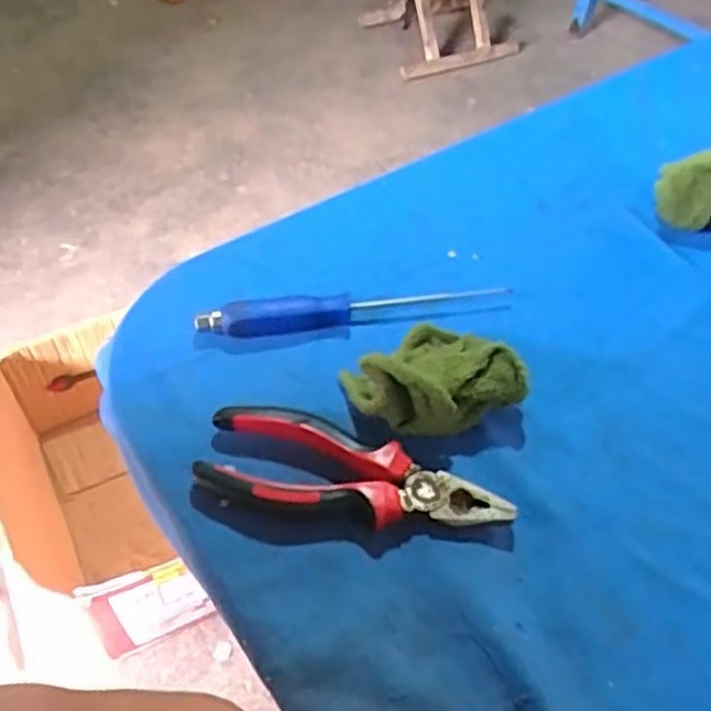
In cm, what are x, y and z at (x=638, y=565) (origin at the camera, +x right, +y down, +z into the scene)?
(14.3, 10.6, 37.6)

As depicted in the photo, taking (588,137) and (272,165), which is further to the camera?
(272,165)

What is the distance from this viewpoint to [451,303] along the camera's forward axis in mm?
471

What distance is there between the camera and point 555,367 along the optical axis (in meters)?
0.454

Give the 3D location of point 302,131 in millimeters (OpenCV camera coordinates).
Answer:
(-112, -471, 1582)

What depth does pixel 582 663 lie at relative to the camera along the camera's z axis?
34.4 cm

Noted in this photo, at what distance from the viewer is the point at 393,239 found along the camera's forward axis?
19.80 inches

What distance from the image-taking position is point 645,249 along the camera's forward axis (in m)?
0.520

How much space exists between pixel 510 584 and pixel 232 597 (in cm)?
13.4

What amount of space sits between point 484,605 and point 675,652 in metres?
0.091

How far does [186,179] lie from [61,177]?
0.813 feet

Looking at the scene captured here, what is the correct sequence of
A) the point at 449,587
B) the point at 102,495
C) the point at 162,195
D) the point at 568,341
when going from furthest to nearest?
the point at 162,195
the point at 102,495
the point at 568,341
the point at 449,587

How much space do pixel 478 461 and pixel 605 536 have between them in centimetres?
7.5

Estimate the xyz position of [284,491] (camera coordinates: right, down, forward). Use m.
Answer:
(-0.035, 0.067, 0.373)

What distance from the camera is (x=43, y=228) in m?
1.425

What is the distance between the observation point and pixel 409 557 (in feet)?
1.224

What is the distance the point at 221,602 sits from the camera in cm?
36.0

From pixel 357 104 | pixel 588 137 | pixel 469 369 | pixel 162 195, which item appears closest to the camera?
pixel 469 369

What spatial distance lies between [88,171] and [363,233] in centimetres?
117.8

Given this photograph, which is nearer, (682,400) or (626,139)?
(682,400)

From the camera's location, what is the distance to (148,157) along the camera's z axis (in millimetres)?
1524

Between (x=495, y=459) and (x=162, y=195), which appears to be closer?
(x=495, y=459)

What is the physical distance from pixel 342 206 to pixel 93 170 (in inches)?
44.83
